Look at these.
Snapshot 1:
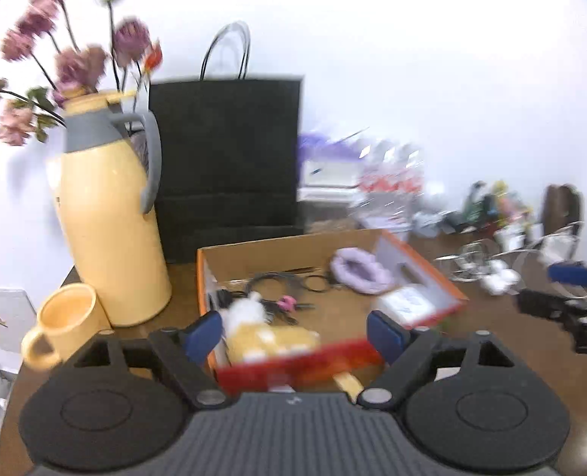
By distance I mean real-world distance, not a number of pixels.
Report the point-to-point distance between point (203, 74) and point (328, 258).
Just about 15.7 inches.
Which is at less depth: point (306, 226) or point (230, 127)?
I'd say point (230, 127).
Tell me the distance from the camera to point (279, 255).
Approximately 17.9 inches.
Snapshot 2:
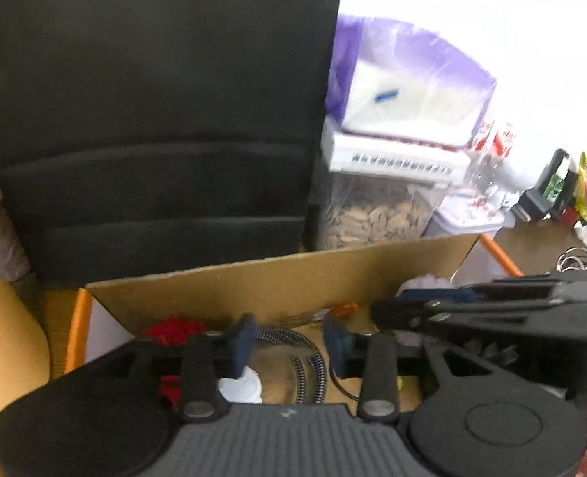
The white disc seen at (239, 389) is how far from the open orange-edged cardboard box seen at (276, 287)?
Somewhere around 2.8 inches.
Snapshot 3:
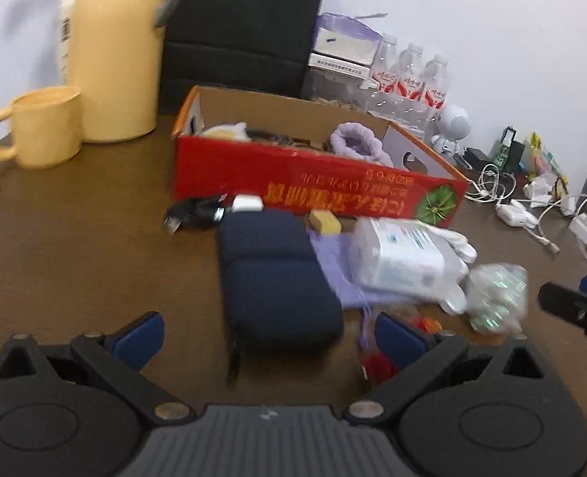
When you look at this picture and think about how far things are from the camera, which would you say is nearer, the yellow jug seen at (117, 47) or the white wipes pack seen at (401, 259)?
The white wipes pack, it seems.
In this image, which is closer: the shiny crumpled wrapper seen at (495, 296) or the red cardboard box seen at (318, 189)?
The shiny crumpled wrapper is the nearer one.
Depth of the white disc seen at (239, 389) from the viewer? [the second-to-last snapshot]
About 6.8 inches.
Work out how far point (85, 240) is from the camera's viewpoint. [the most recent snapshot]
Point (85, 240) sits about 8.9 inches away.
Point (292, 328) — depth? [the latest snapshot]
The depth is 7.2 inches.
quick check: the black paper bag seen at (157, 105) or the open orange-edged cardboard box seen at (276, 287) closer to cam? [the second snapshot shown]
Looks like the black paper bag.
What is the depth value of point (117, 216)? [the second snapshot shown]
Roughly 7.8 inches from the viewpoint.
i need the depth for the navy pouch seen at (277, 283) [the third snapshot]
8.2 inches.
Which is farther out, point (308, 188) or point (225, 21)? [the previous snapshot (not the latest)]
Point (308, 188) lies farther out.
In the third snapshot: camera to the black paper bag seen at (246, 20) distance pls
The black paper bag seen at (246, 20) sits about 17.3 inches away.
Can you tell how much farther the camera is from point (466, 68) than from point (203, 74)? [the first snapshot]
Depth difference is 3.2 inches.
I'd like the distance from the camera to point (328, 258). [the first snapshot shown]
Around 19.1 inches.
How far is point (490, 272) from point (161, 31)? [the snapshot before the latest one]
Somewhere around 12.1 inches.
